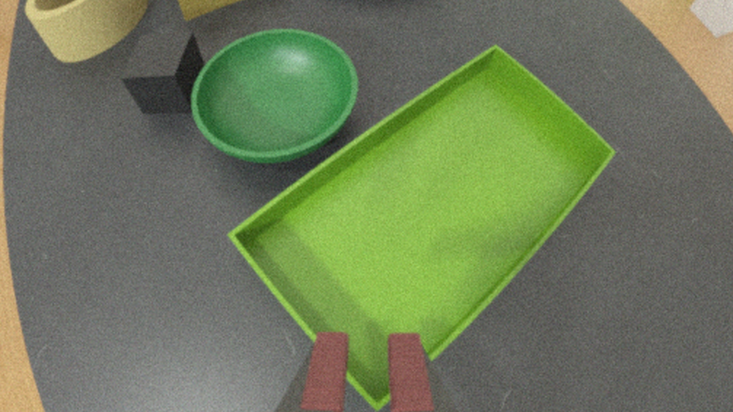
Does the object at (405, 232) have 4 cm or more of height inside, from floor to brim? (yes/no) no
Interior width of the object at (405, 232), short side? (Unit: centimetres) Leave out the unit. 9
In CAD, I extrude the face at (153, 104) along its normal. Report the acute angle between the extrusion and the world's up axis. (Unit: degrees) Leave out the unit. 90
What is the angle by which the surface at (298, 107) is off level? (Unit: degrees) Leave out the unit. 0
